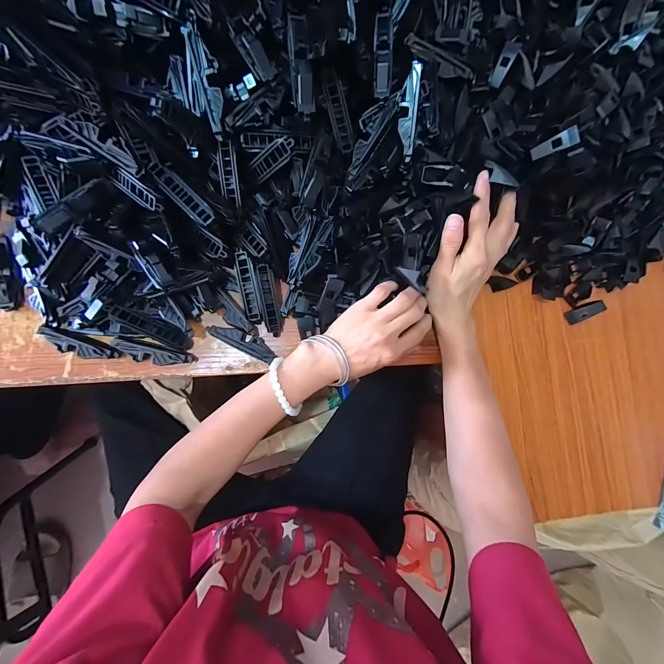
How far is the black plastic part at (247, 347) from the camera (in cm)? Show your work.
Opposite edges: (213, 325), (277, 357)
Actual size ~ 8.1 cm
Apparent size = sqrt((277 - 213)**2 + (357 - 325)**2) = 72 px
Focal length ~ 290 px
Depth = focal length * actual size / apparent size = 290 * 8.1 / 72 = 32.6 cm
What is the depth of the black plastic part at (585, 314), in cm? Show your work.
Opposite edges: (565, 320), (604, 303)
Actual size ~ 5.6 cm
Apparent size = sqrt((604 - 565)**2 + (320 - 303)**2) = 43 px
Depth = focal length * actual size / apparent size = 290 * 5.6 / 43 = 37.8 cm
